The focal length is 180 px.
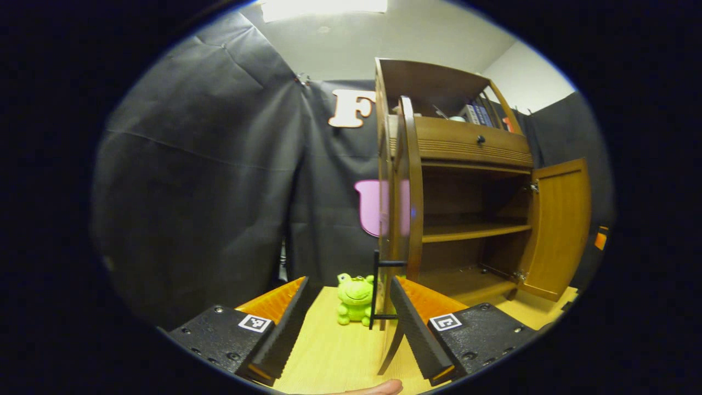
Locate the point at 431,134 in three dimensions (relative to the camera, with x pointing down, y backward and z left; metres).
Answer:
(-0.196, -0.395, -0.214)

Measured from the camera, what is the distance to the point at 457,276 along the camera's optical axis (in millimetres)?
623

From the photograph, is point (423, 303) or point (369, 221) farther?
point (369, 221)

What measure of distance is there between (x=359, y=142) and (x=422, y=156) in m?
0.468

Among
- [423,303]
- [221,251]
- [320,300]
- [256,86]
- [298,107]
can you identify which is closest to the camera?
[423,303]

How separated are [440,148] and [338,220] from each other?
0.573 metres

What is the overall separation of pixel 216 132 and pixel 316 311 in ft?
2.520

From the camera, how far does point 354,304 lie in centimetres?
46.4

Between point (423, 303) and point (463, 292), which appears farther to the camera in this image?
point (463, 292)

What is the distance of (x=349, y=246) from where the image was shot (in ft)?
2.637

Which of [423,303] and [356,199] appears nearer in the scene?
[423,303]

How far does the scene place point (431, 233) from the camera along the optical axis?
0.434 metres

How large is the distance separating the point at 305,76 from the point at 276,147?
2.433 ft

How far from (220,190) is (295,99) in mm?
670

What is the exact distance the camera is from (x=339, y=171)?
0.817 meters

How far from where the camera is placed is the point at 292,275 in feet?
2.227

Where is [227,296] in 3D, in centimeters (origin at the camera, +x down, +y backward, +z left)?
(30.2, -32.5, 33.8)

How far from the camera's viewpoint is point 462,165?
1.258ft

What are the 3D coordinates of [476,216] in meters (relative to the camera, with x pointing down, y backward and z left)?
(0.090, -0.678, -0.602)

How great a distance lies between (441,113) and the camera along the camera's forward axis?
599 mm

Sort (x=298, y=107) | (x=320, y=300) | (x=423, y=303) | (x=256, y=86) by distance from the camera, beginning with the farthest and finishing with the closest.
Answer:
(x=298, y=107), (x=320, y=300), (x=256, y=86), (x=423, y=303)

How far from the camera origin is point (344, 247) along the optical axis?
805mm

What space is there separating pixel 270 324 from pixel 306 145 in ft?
2.716
